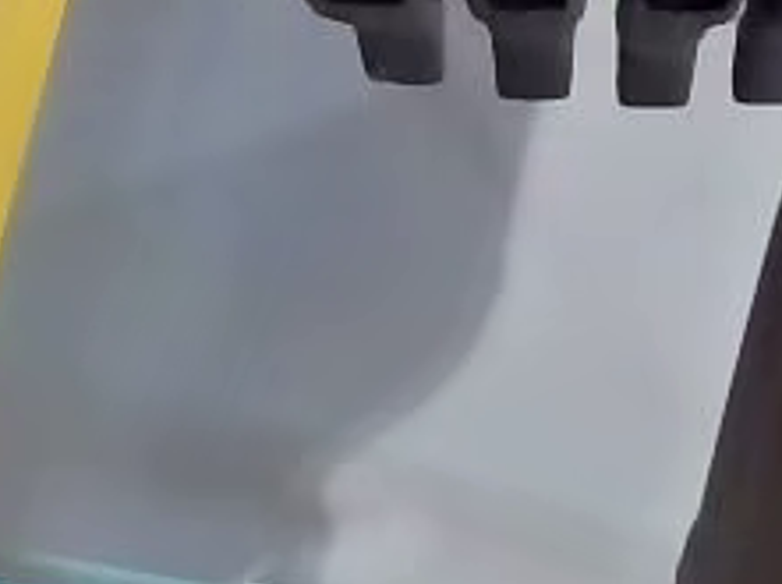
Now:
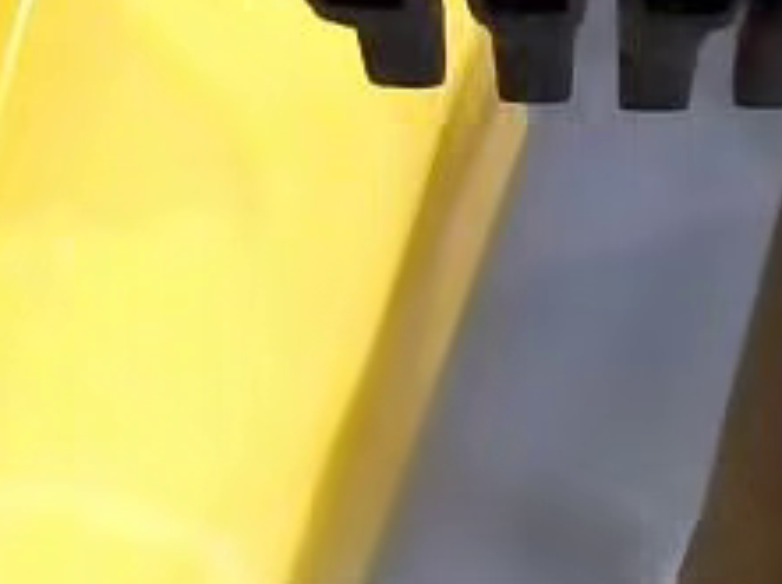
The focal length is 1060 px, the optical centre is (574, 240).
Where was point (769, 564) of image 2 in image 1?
on the gripper
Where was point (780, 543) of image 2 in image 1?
on the gripper
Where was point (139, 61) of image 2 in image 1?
out of view
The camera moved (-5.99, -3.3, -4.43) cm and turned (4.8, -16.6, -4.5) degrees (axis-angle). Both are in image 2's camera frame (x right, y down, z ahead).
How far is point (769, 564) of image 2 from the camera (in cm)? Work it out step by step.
Match in image 1: it moves with the camera, so can't triangulate
Depth ≈ 6.1 cm
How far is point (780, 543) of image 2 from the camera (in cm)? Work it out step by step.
Match in image 1: it moves with the camera, so can't triangulate
Depth ≈ 6.0 cm
